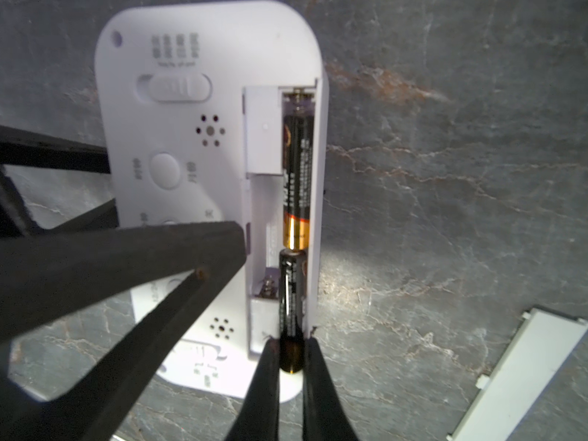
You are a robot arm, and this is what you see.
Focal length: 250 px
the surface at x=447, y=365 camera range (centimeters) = 14.2
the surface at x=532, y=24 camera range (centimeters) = 9.6
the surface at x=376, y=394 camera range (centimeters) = 15.4
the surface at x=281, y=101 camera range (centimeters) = 7.2
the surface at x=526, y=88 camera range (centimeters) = 10.2
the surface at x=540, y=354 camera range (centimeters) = 12.9
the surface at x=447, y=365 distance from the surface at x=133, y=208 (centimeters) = 17.2
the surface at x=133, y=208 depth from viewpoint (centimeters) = 8.6
